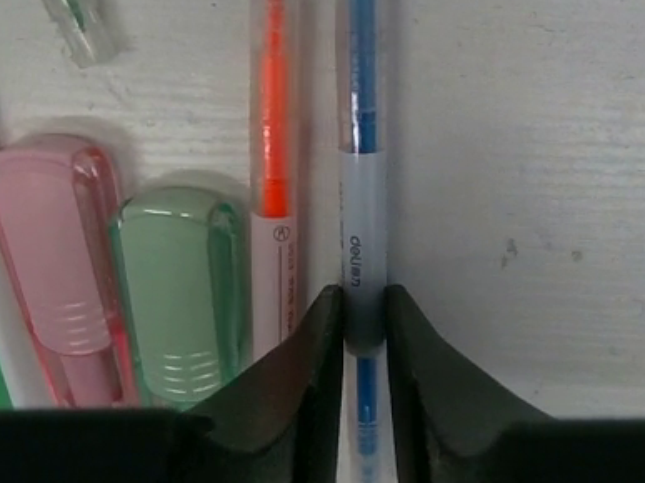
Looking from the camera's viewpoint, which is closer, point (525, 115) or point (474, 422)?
point (474, 422)

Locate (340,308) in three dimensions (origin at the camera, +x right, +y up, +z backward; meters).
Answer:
(0.004, -0.014, -0.134)

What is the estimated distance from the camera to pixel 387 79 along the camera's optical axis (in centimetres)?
12.9

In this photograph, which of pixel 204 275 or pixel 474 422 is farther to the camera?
pixel 204 275

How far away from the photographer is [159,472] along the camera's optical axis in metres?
0.035

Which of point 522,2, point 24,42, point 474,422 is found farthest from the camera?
point 24,42

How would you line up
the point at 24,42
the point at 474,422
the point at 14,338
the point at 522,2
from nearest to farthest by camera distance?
the point at 474,422
the point at 522,2
the point at 24,42
the point at 14,338

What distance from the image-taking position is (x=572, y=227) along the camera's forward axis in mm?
136

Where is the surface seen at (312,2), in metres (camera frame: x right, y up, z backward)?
(-0.002, 0.046, -0.124)

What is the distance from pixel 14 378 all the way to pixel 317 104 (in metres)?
0.103

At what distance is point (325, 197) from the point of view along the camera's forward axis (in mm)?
141

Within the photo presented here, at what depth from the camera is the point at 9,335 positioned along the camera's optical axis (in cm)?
16.3

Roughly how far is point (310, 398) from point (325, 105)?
0.068m

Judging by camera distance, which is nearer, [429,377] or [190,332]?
[429,377]

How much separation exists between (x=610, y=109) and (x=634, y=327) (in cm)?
5.1

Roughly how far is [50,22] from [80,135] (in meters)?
0.024

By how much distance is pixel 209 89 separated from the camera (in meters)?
0.136

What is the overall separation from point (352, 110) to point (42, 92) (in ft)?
0.222

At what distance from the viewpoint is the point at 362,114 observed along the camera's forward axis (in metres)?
0.127

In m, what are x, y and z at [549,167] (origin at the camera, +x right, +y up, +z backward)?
(0.047, 0.015, -0.131)

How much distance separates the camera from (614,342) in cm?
14.6

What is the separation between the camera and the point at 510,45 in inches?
4.80

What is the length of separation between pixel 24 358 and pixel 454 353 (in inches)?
4.49
